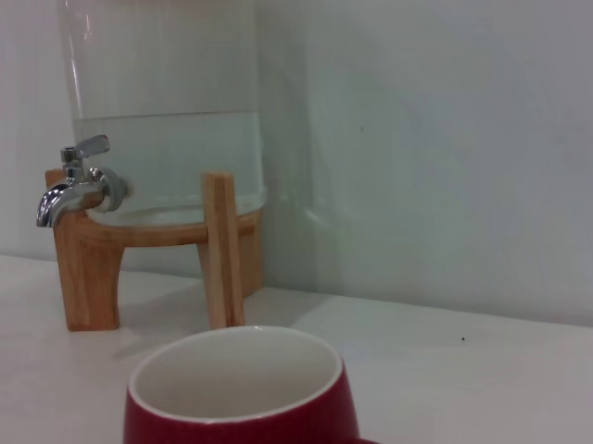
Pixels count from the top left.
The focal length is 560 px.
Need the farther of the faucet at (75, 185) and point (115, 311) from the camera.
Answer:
Point (115, 311)
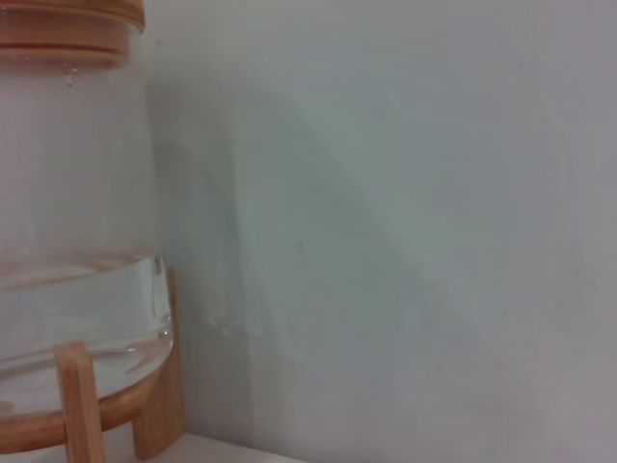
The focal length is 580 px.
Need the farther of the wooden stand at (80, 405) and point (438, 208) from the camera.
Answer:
Point (438, 208)
